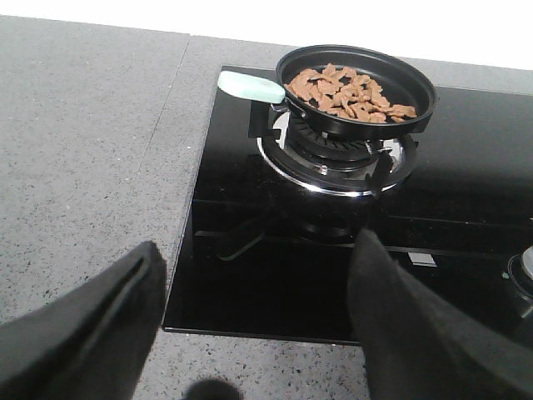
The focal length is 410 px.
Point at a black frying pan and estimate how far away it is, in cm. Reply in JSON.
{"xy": [405, 87], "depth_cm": 45.1}
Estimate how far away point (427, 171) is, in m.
0.461
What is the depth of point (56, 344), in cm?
6.6
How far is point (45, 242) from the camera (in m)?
0.343
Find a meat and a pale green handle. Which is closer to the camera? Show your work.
Meat: at (343, 93), depth ≈ 42.8 cm
Pale green handle: at (239, 85), depth ≈ 32.3 cm
Comparison: 32.3 < 42.8
Closer: pale green handle
